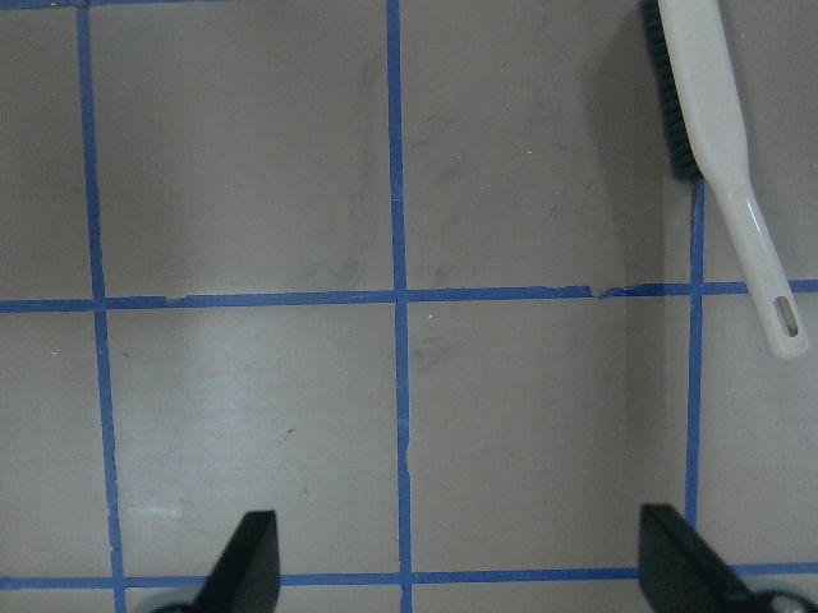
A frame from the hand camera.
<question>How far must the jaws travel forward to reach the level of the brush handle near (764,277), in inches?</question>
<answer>9.6 inches or so.</answer>
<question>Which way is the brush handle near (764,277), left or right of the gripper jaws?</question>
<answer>Right!</answer>
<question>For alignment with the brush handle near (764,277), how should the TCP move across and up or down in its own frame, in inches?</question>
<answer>Move 8.9 inches to the right and 2.2 inches up.</answer>
